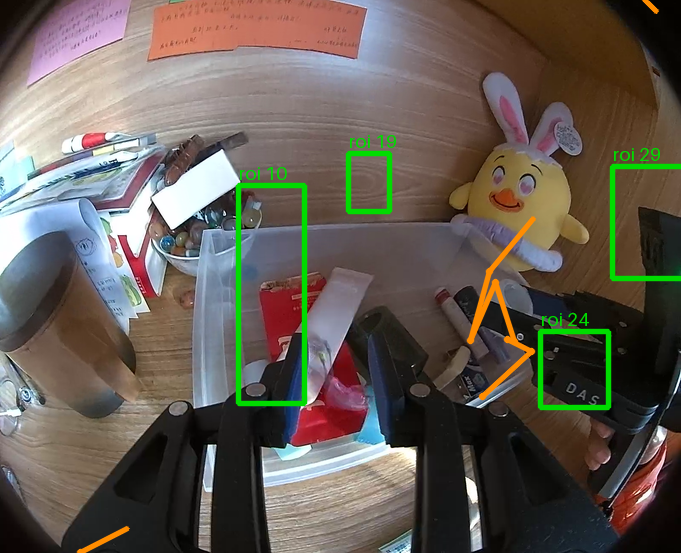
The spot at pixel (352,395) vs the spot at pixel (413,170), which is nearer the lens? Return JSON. {"estimate": "spot at pixel (352,395)"}
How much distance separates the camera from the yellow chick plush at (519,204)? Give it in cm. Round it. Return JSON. {"estimate_cm": 25}
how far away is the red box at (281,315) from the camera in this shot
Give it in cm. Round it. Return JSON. {"estimate_cm": 19}
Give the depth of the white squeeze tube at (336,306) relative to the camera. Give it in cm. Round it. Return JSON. {"estimate_cm": 18}
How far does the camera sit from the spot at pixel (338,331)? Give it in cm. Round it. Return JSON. {"estimate_cm": 17}
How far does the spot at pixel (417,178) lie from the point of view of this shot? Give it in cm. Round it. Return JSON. {"estimate_cm": 33}
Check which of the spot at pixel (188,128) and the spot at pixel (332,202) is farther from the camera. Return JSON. {"estimate": "spot at pixel (332,202)"}
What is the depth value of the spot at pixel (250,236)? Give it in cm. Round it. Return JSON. {"estimate_cm": 18}
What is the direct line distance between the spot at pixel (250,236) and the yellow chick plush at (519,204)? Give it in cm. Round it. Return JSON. {"estimate_cm": 30}
